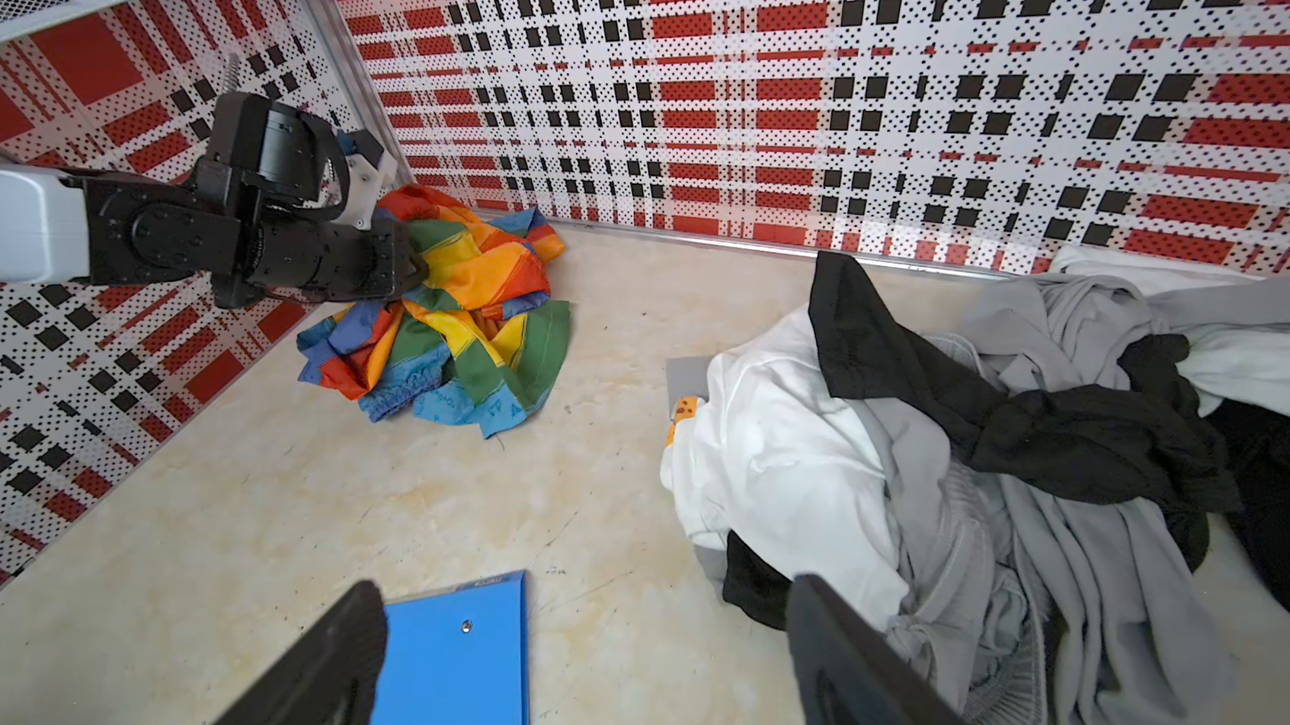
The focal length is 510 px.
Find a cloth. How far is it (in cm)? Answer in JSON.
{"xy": [769, 465], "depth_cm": 35.9}
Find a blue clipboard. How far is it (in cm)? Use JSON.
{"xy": [449, 722], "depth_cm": 34.5}
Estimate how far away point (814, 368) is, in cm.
40.6
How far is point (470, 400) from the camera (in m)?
0.52
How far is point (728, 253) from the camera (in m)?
0.65
